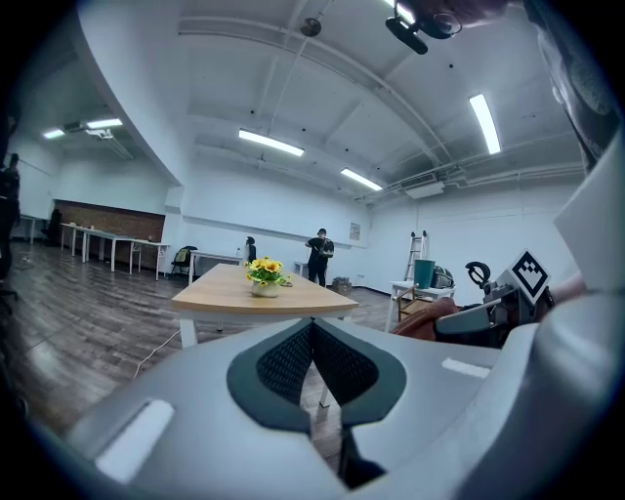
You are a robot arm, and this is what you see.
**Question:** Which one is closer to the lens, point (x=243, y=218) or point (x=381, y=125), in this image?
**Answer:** Point (x=381, y=125)

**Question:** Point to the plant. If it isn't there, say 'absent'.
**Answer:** (x=264, y=274)

